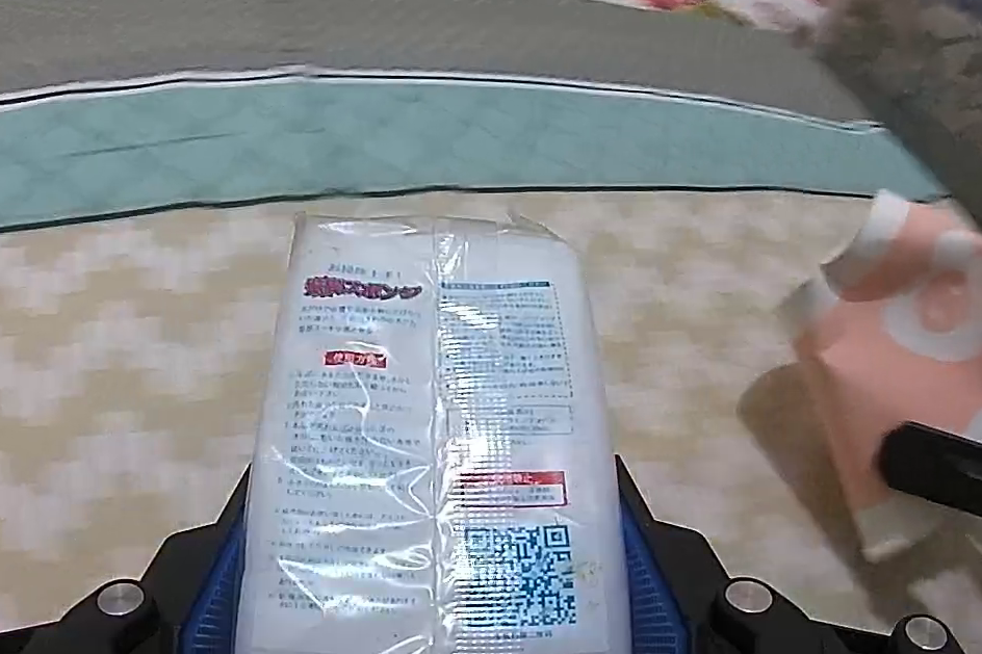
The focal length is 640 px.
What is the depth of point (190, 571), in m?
0.08
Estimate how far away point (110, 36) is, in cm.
25.1
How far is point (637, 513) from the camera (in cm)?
9.7
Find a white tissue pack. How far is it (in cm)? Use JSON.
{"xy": [433, 506], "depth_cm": 9.5}
